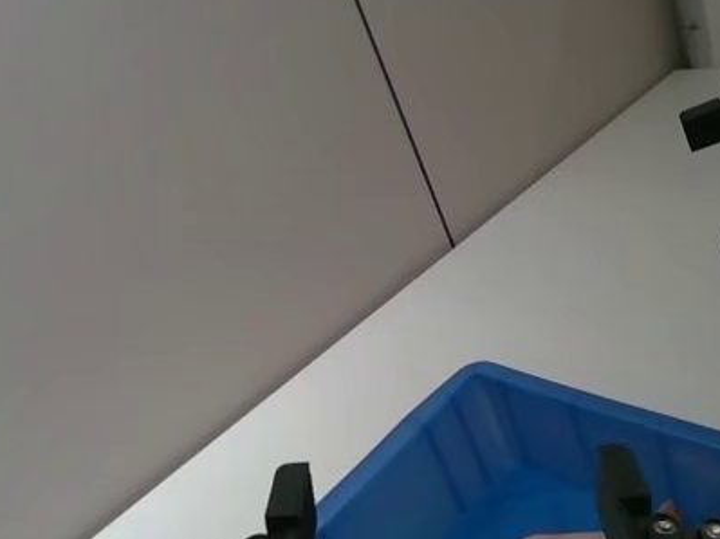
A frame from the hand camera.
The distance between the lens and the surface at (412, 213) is 65 centimeters.
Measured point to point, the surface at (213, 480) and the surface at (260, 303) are 14 centimeters apart.
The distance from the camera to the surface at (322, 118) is 58 centimeters.
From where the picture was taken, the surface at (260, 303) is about 57 centimeters away.
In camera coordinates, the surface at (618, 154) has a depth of 70 centimeters.
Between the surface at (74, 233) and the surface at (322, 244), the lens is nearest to the surface at (74, 233).
